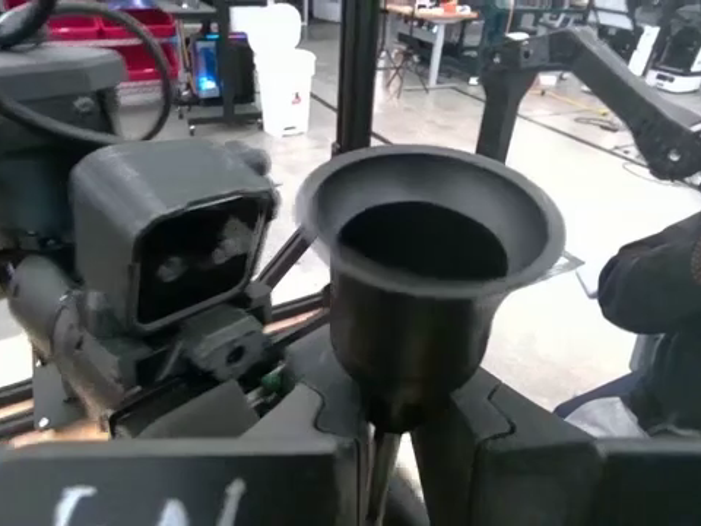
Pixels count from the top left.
[request] How far does the camera sit from the surface at (228, 86)?
a. 383.1 centimeters
b. 178.5 centimeters
c. 83.2 centimeters
[reply] a. 383.1 centimeters
[request] Which is farther away in this picture, the surface at (425, 187) or the surface at (402, 329)?
a. the surface at (425, 187)
b. the surface at (402, 329)
[reply] a. the surface at (425, 187)
[request] Depth estimate for the surface at (504, 405), please.
a. 4.1 centimeters
b. 6.8 centimeters
[reply] b. 6.8 centimeters
